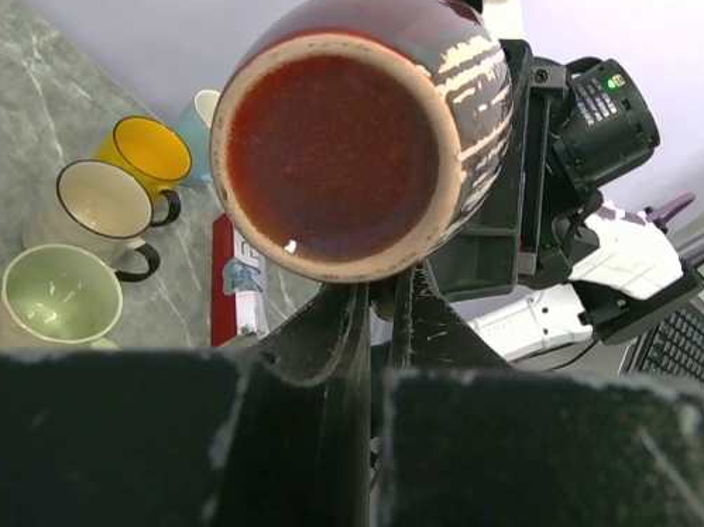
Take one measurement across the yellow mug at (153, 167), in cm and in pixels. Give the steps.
Physical span: about 10.2 cm
Edge pixels: (117, 122), (180, 199)
Span in the image = sqrt((180 - 117)^2 + (199 - 122)^2) = 99 px
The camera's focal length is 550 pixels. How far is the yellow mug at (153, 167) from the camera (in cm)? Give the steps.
Depth = focal length * physical span / span in the image = 550 * 10.2 / 99 = 56.7 cm
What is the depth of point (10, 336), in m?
0.398
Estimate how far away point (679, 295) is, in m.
0.521
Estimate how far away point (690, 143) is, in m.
0.786
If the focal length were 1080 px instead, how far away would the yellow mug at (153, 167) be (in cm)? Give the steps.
Depth = focal length * physical span / span in the image = 1080 * 10.2 / 99 = 111.3 cm
